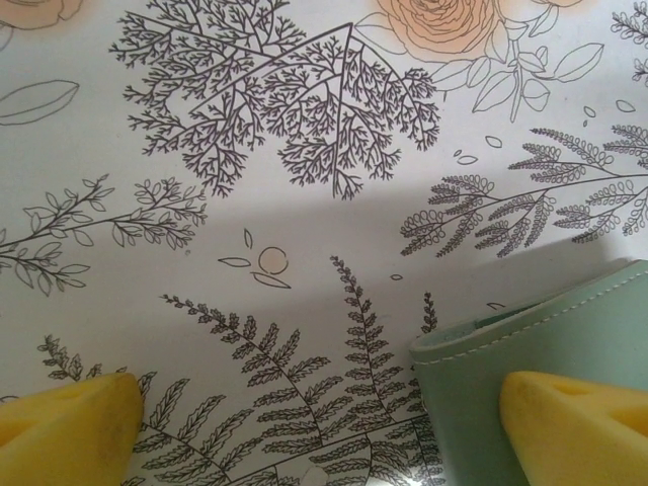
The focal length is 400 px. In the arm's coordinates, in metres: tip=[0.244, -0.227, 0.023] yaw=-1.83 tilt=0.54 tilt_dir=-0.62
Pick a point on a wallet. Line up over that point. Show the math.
Wallet: at (585, 333)
Where the gripper would land: (326, 376)
Gap right in the image ~ 0.063 m
Gap up in the image ~ 0.011 m
Image right, in the arm's axes = (cos(yaw), sin(yaw)) = (cos(-1.83), sin(-1.83)) = (-0.256, -0.967)
Image up, in the arm's axes = (-sin(yaw), cos(yaw)) = (0.967, -0.256)
Move = gap right * image right + gap up * image up = 0.063 * (-0.256, -0.967) + 0.011 * (0.967, -0.256) = (-0.005, -0.064) m
Target = tip + move = (0.244, -0.227) + (-0.005, -0.064) = (0.239, -0.291) m
Distance to move = sqrt((-0.005)**2 + (-0.064)**2) = 0.064 m
Already lined up (within 0.02 m)? 0.064 >= 0.02, so no
